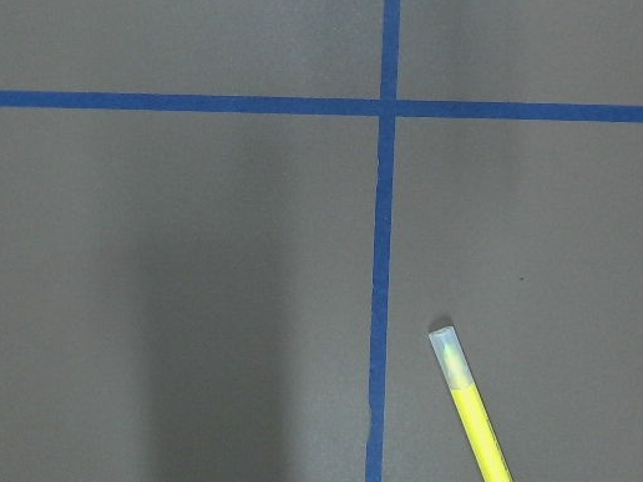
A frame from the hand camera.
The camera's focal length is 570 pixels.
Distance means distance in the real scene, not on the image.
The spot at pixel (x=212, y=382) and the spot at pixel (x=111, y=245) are 107 mm apart.
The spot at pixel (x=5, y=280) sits 366 mm from the camera.
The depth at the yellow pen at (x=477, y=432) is 346 mm.
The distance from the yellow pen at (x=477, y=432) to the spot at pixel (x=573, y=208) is 148 mm.
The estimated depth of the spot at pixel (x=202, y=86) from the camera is 359 mm.
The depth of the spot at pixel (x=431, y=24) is 351 mm.
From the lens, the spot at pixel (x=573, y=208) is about 347 mm away.
